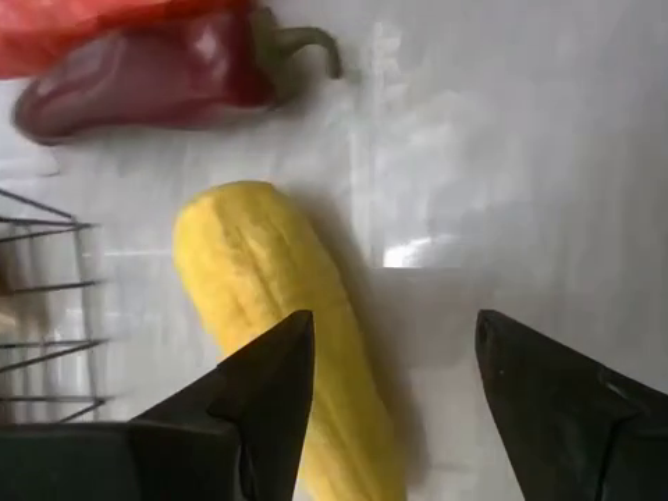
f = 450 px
Query: Find the distance between the dark red pepper @ (155, 84) and the camera. Reply in plain English.
Result: Seen from the camera, the dark red pepper @ (155, 84) lies at a depth of 140 mm.
Query: Range to the yellow corn cob @ (274, 306)? Reply in plain English.
Result: The yellow corn cob @ (274, 306) is at a depth of 131 mm.
Query: Estimate the distance between the camera and point (606, 42). Reply in plain English.
Result: Point (606, 42) has a depth from the camera of 128 mm.
